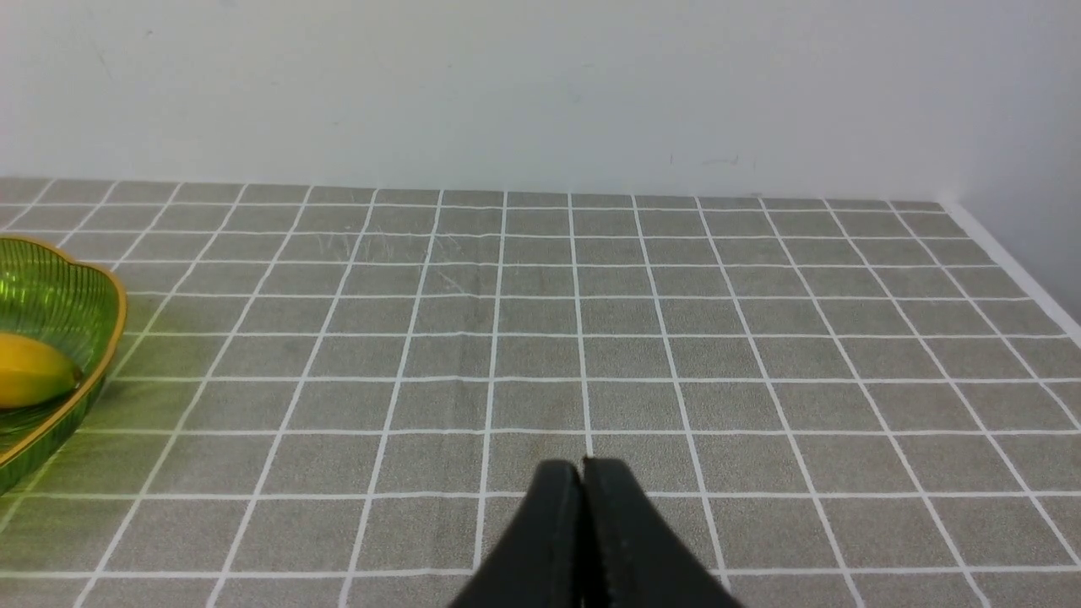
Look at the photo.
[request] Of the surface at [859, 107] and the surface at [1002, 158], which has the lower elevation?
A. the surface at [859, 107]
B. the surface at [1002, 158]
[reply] B.
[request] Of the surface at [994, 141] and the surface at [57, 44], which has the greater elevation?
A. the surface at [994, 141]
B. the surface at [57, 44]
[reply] B.
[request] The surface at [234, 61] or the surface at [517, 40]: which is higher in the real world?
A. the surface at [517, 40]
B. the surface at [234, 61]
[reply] A.
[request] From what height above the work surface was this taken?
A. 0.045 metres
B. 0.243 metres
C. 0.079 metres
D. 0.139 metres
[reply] B.
